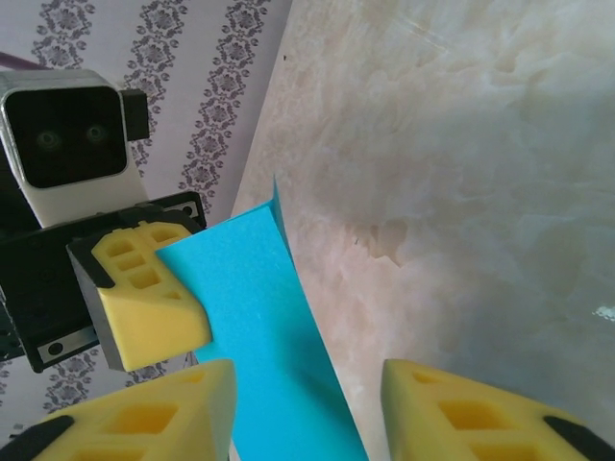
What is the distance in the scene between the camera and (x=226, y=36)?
662 mm

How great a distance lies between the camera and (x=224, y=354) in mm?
120

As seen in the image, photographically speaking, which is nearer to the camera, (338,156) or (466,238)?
(466,238)

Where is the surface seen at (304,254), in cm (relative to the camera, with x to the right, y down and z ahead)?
(-0.3, 1.8, 33.9)

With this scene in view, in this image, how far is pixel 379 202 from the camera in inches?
9.79

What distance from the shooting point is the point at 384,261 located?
0.227 m

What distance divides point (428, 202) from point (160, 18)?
623 mm

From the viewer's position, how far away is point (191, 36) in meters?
0.644

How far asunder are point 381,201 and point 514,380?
0.447 feet

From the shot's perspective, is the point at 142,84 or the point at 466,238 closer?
the point at 466,238

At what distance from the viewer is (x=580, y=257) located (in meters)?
0.128

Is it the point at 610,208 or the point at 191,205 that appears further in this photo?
the point at 191,205

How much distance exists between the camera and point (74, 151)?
150mm

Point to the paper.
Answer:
[258, 316]

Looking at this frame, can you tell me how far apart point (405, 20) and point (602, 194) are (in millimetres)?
209

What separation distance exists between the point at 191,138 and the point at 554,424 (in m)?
0.697

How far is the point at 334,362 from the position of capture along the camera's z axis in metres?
0.249

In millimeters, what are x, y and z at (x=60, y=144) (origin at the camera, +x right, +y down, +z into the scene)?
(-96, -35, 145)
